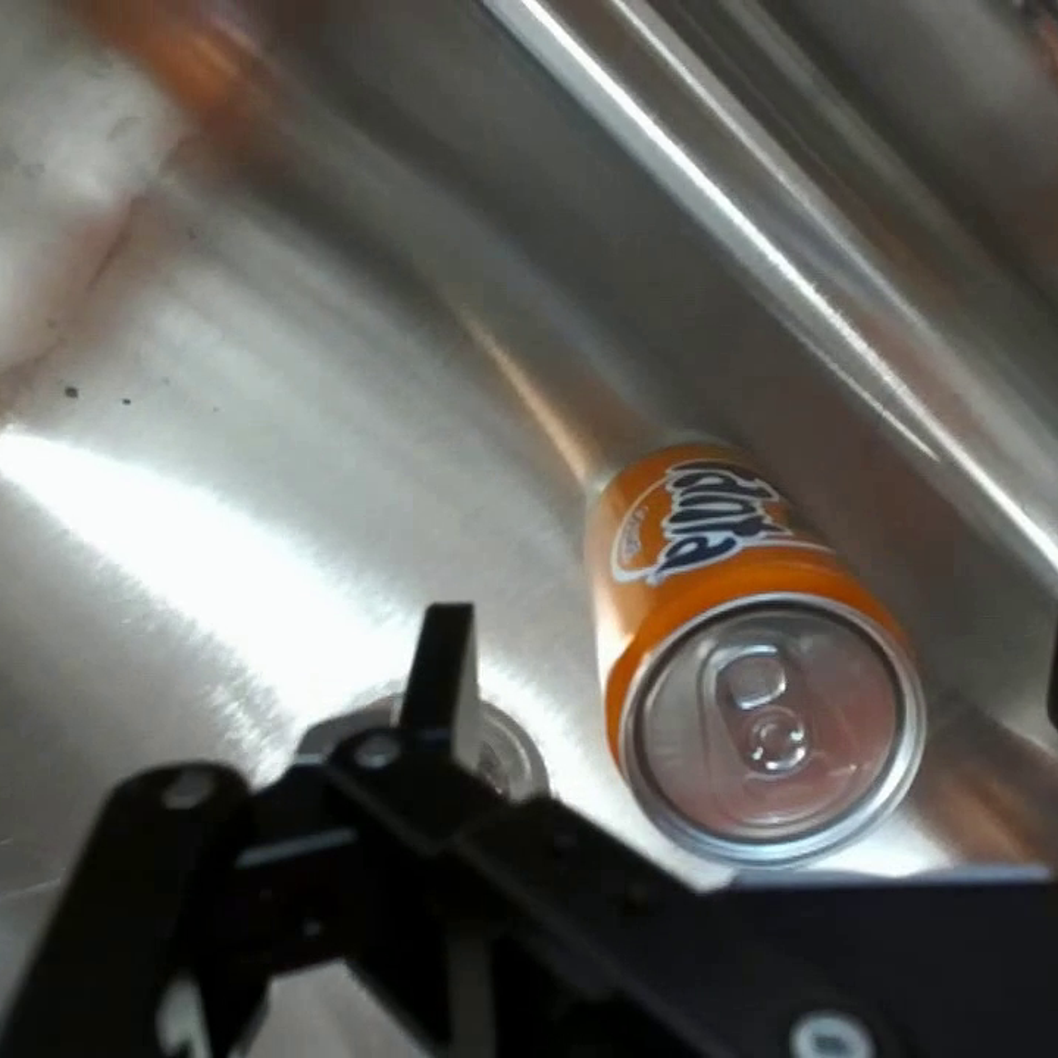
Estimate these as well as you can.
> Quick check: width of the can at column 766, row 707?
The can at column 766, row 707 has a width of 4.8 cm.
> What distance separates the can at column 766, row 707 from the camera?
The distance from the camera to the can at column 766, row 707 is 17.9 cm.
